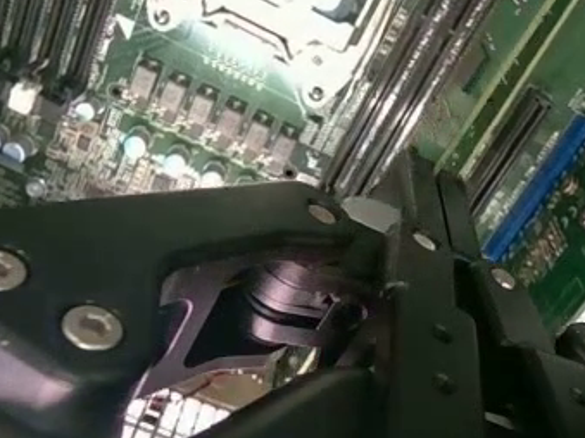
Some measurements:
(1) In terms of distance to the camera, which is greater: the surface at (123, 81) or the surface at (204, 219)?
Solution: surface at (123, 81)
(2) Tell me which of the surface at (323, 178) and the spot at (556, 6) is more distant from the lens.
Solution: surface at (323, 178)
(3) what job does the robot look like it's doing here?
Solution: working on a computer motherboard
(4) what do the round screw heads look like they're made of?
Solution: metal
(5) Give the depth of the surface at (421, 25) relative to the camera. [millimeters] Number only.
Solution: 219
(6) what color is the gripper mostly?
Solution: black
